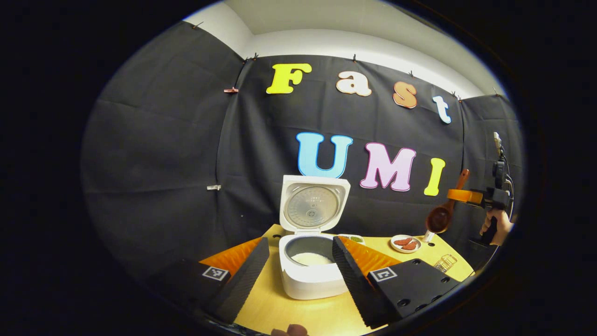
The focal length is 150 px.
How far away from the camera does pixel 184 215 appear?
0.622m

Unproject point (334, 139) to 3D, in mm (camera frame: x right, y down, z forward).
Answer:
(207, -209, 835)

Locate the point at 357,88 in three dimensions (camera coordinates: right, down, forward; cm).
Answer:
(38.7, -61.9, 78.4)

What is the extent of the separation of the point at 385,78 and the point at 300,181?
103.4 cm

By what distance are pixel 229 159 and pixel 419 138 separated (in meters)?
1.250

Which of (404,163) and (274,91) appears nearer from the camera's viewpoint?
(404,163)

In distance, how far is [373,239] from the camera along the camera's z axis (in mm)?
718

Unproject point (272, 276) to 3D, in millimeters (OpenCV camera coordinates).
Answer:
(-97, 427, 405)

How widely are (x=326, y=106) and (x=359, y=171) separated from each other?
49.2 cm

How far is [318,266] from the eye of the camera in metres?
0.309

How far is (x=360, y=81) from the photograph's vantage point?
2.547 ft

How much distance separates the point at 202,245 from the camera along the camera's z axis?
0.714 meters

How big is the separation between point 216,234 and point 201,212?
0.798 ft

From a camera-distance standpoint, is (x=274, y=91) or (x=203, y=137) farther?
(x=274, y=91)

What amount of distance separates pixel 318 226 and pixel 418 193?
69.4cm

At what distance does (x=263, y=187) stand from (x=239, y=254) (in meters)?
0.830

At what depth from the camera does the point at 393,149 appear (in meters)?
0.769

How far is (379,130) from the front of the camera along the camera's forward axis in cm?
78.7

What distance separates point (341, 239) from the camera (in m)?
0.136

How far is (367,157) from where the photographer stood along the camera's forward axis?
81.7cm
